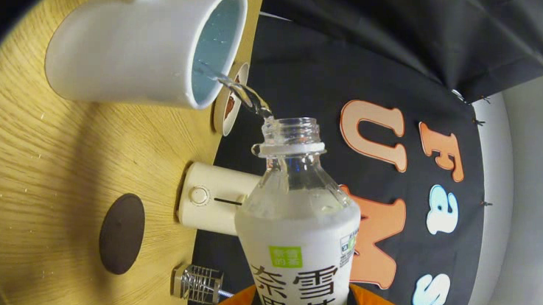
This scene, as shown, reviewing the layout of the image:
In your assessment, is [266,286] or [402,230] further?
[402,230]

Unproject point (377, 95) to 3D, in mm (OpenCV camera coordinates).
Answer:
(360, -242, 769)

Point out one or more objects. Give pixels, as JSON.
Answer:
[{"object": "dark round coaster", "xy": [121, 233]}, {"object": "white mug", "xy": [138, 44]}, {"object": "wooden table", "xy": [51, 169]}]

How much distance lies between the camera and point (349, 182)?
2.166 feet

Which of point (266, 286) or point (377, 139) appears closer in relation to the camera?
point (266, 286)

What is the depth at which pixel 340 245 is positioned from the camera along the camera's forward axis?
8.2 centimetres

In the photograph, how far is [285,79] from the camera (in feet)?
2.342

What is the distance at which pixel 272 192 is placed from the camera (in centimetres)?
9.2

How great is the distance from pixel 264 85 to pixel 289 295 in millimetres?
682

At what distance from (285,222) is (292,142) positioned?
0.035 m

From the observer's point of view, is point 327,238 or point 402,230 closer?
point 327,238

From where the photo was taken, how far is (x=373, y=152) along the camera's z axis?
702 mm

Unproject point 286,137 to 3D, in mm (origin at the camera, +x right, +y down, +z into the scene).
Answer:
(6, -7, 95)

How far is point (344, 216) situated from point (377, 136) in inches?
28.13

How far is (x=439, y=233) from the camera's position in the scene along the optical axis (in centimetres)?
67.2

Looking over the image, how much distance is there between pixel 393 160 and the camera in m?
0.709

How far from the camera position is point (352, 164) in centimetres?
67.8

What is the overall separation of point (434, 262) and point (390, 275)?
219 millimetres
